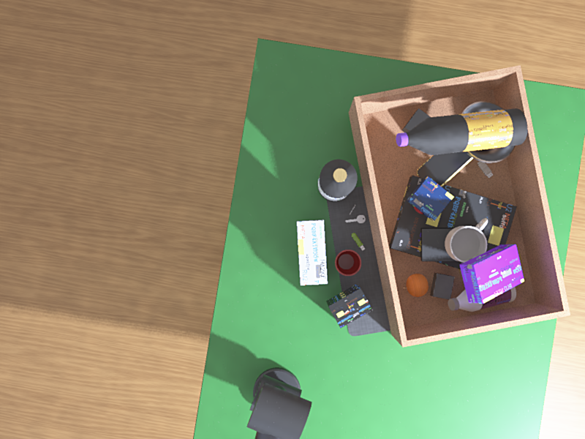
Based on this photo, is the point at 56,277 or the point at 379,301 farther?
the point at 56,277

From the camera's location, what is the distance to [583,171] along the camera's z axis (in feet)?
8.773

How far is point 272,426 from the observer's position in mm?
1466

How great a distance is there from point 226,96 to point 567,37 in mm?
1231

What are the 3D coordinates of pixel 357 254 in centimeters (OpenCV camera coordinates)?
(16.5, 8.9, 190.4)

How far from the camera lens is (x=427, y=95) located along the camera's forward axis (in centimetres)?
189.1

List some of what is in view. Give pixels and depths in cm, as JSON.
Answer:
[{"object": "mug", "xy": [466, 242], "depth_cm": 189.7}, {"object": "bottle", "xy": [337, 180], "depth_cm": 169.2}]

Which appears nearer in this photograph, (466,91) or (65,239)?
(466,91)

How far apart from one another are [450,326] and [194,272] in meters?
1.107

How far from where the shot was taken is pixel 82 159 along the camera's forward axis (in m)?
2.699

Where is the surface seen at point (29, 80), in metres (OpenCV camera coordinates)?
(-0.943, -0.500, 2.709)

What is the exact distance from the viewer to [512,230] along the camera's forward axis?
6.538 feet

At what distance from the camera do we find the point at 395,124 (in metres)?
2.004

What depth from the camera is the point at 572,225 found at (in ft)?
8.759

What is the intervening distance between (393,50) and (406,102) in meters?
0.820

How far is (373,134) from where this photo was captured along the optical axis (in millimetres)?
2004

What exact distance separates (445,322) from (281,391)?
2.027 ft

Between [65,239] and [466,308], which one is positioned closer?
[466,308]
